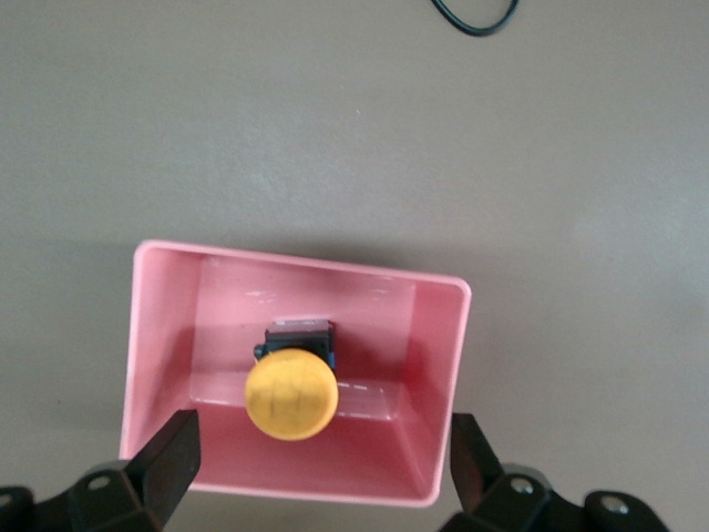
[INFO] distance camera to the spot at pixel (418, 295): 25.4 cm
[INFO] the spot at pixel (235, 401) camera distance: 25.9 cm
[INFO] the spot at pixel (161, 103) z distance from camera: 23.7 cm
[INFO] the spot at pixel (238, 108) depth value: 24.1 cm
[INFO] range the spot at pixel (649, 239) to the spot at pixel (400, 159): 16.9 cm
